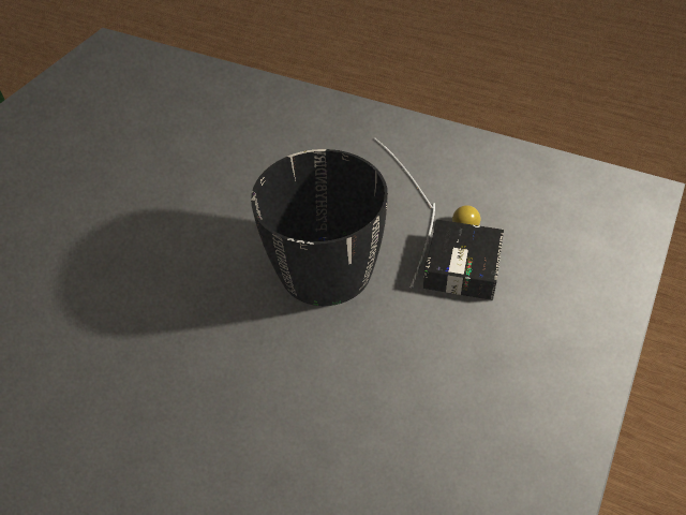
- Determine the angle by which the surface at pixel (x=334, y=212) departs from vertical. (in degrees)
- 11°
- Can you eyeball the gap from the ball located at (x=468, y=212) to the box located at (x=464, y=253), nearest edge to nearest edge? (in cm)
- 0.5 cm
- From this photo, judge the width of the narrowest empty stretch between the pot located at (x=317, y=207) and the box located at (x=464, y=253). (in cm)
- 6.4 cm
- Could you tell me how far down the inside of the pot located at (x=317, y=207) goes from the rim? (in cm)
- 14.3 cm
